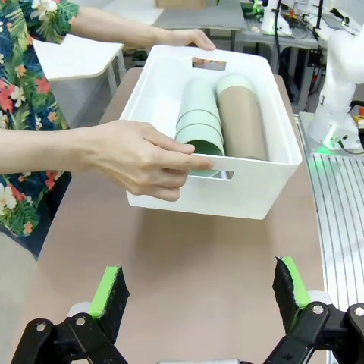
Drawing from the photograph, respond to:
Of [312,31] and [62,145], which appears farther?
[312,31]

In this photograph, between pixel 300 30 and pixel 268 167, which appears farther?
pixel 300 30

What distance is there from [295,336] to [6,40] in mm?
626

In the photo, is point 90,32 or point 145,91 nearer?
point 145,91

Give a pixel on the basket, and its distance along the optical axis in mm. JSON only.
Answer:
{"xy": [246, 193], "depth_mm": 389}

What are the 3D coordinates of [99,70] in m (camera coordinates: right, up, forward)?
(-0.356, 0.491, 1.098)

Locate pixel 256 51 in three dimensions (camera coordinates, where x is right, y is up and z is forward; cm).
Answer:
(80.6, 141.3, 267.5)

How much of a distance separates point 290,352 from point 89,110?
2670 millimetres

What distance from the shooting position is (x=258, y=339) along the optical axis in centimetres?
41.7

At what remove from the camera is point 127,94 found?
913 mm

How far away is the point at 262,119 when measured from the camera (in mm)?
502

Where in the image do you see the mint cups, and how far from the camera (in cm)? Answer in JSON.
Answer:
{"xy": [198, 114], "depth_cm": 45.5}

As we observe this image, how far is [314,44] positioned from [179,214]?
189.6 cm

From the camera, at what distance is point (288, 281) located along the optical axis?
0.359 feet

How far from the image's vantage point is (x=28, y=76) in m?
0.520

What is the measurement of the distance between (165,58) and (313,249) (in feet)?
1.683

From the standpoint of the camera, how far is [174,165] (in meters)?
0.302

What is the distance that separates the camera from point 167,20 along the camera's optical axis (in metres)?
1.803

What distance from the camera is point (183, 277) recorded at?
0.501 metres
